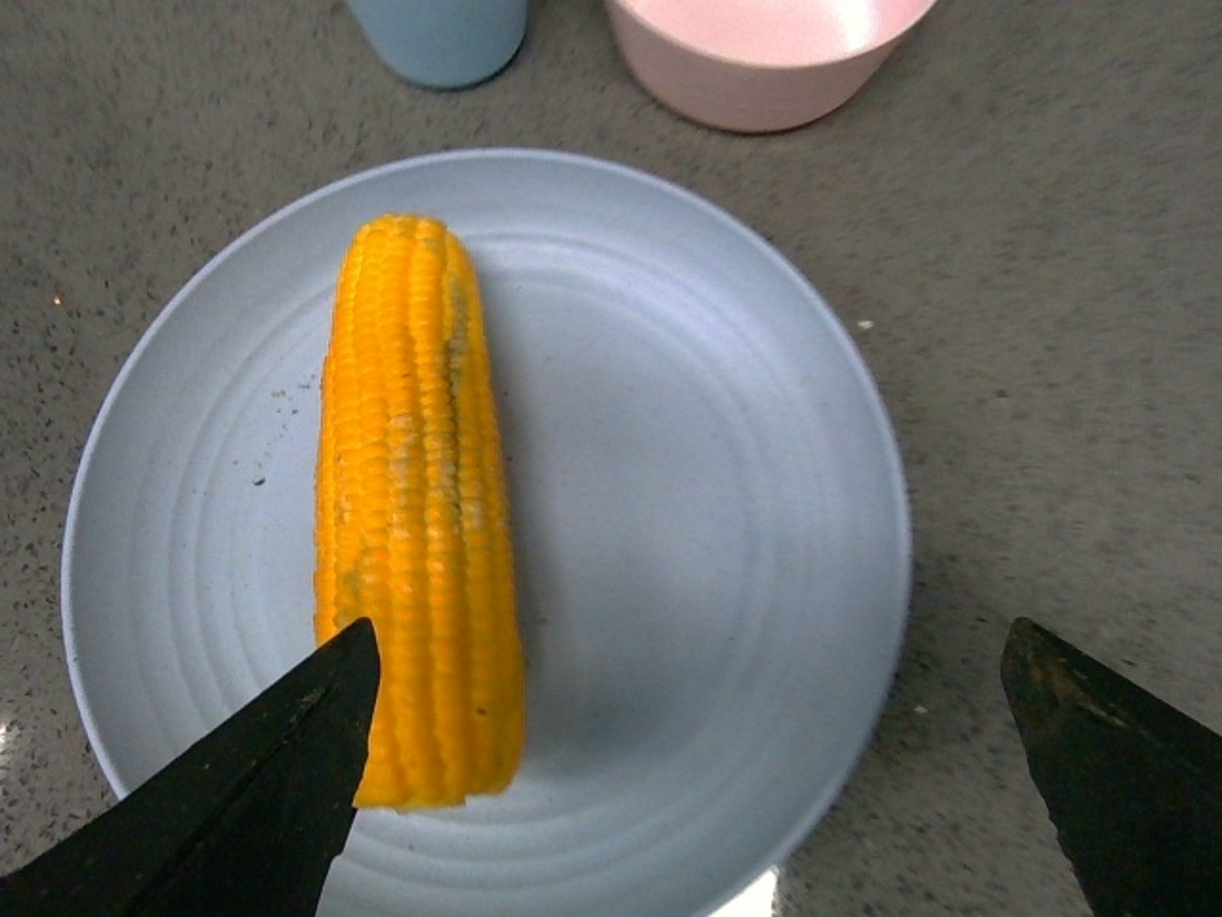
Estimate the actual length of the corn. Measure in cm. 15.0 centimeters.
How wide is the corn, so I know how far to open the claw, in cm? 4.7 centimeters.
